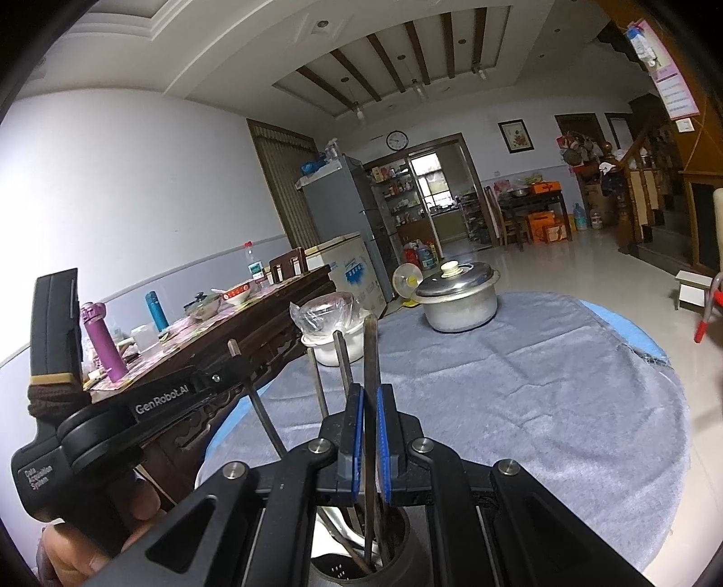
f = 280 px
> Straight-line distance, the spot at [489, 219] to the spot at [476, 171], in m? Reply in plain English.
The spot at [489, 219] and the spot at [476, 171] are 0.838 m apart.
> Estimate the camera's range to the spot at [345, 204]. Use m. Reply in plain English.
The depth of the spot at [345, 204] is 2.905 m.
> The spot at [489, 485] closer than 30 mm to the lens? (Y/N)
N
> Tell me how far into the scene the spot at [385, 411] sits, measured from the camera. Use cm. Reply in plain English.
The camera sees the spot at [385, 411] at a depth of 10.2 cm.
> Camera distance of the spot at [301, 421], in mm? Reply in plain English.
From where the picture was taken, the spot at [301, 421] is about 479 mm away.
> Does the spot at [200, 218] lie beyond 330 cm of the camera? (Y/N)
N
